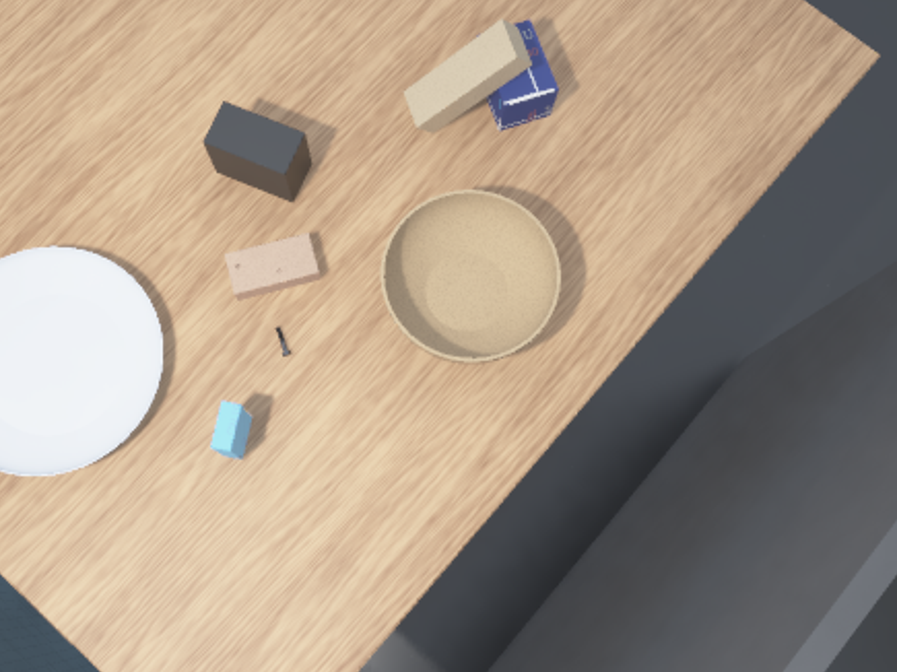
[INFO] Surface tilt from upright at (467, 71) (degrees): 51
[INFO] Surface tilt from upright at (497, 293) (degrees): 88
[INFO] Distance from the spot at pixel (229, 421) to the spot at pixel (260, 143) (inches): 10.3
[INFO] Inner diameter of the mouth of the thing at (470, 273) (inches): 6.2
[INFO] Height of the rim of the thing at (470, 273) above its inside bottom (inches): 2.1
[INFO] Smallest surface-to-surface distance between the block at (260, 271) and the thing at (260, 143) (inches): 1.7
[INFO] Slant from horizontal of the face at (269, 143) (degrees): 0
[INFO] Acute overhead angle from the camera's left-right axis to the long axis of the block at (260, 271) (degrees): 16
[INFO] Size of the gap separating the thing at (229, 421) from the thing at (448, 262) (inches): 6.1
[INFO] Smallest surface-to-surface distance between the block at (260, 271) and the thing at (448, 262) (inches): 2.6
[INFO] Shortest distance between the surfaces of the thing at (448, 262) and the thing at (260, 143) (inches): 4.4
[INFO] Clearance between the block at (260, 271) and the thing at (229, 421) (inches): 4.3
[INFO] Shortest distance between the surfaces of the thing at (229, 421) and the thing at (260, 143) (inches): 8.6
